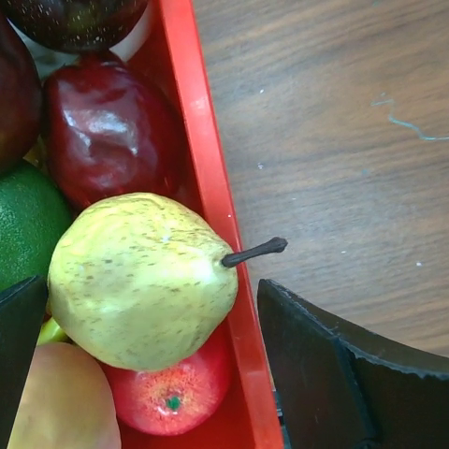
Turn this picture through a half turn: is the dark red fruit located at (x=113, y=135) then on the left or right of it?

Right.

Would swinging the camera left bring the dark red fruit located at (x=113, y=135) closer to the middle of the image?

Yes.

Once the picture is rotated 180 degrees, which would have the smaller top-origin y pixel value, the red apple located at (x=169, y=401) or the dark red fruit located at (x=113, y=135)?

The red apple.

